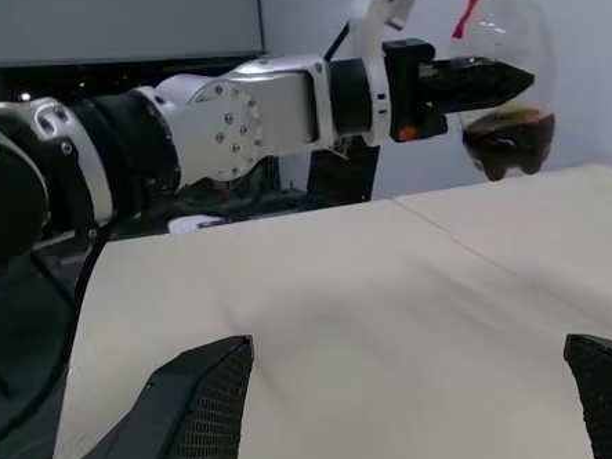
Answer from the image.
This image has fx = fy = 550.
Is the bottle located up or down from the dark drink, as seen in the picture?
Answer:
up
Is the dark drink narrow enough for the fingers, given they open to 0.1 meters?
Answer:
yep
